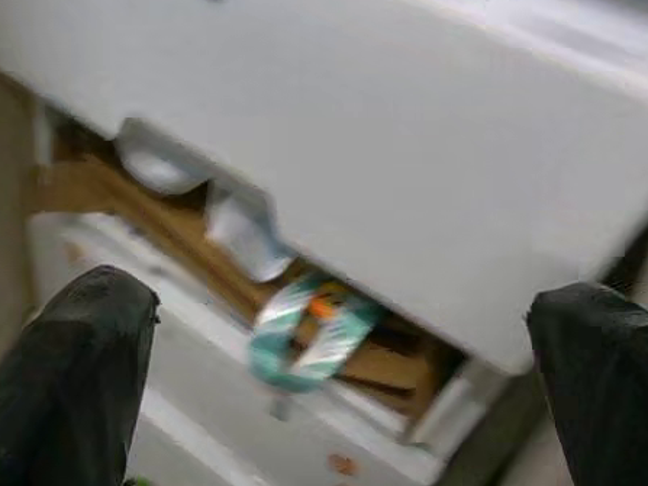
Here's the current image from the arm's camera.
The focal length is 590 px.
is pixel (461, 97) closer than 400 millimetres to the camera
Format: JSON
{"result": true}
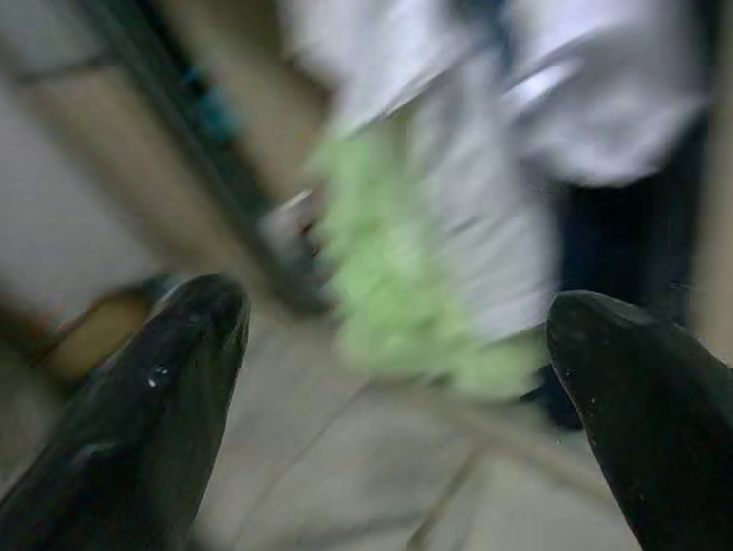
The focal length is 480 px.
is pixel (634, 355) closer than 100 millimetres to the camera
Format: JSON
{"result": true}
